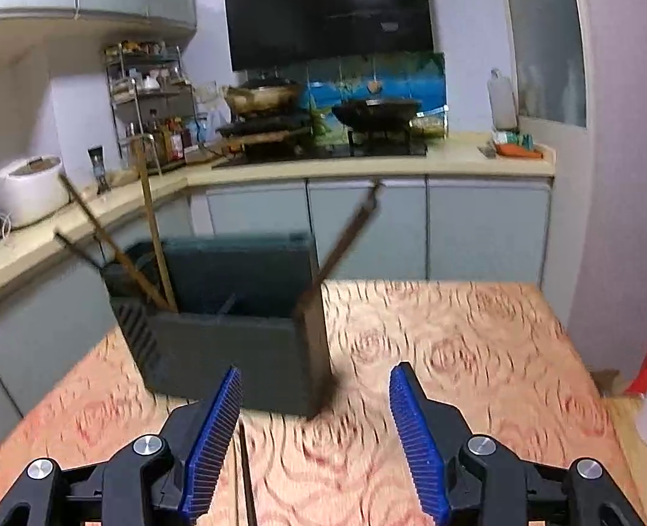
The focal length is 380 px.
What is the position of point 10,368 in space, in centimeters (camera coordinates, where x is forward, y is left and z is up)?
(59.3, 68.4, -22.1)

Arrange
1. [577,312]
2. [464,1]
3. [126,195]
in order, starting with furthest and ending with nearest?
[464,1] → [126,195] → [577,312]

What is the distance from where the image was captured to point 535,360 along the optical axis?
37.8 centimetres

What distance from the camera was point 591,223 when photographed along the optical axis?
0.714 m

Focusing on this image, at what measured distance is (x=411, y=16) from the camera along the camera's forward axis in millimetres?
1220

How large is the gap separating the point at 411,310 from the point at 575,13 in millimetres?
800

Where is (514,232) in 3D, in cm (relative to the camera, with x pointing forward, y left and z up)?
(104.5, -57.9, 9.6)

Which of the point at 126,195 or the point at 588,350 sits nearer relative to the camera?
the point at 588,350

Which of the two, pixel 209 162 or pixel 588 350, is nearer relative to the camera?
pixel 588 350

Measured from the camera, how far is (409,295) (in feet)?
1.800

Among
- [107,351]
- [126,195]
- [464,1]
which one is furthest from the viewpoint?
[464,1]

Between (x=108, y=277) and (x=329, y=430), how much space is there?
0.858 feet

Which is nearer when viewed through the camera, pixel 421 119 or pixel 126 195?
pixel 126 195

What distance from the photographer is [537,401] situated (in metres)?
0.321

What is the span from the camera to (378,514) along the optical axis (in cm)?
24.1

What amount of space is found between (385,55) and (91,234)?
1.305 meters

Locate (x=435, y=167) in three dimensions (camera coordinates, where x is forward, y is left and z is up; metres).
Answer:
(1.035, -0.321, 0.278)

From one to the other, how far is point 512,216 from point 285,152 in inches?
31.75

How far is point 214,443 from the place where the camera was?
0.283ft

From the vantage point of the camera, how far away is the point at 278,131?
1268 millimetres

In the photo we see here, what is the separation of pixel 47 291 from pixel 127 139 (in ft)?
2.971

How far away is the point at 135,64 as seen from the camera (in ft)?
4.183

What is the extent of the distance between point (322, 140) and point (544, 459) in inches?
58.78
